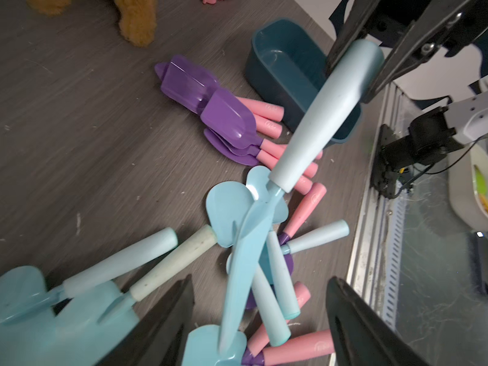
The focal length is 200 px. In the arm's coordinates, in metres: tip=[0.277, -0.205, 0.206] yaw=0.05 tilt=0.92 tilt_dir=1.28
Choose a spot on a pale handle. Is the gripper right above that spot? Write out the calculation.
Pale handle: pixel (199, 243)
Spot straight below the gripper: (232, 285)
Offset right in the image ≈ -0.004 m
Offset up in the image ≈ 0.032 m
Image right, in the arm's axes = (cos(yaw), sin(yaw)) = (cos(0.05), sin(0.05)) = (0.999, 0.050)
Image up, in the arm's axes = (-sin(yaw), cos(yaw)) = (-0.050, 0.999)
Move = offset right × image right + offset up × image up = -0.004 × (0.999, 0.050) + 0.032 × (-0.050, 0.999) = (-0.006, 0.032) m
Goal = tip + move = (0.277, -0.205) + (-0.006, 0.032) = (0.271, -0.173) m
Distance to move = √((-0.006)² + 0.032²) = 0.033 m
Lined up (within 0.02 m)? 0.033 ≥ 0.02, so no
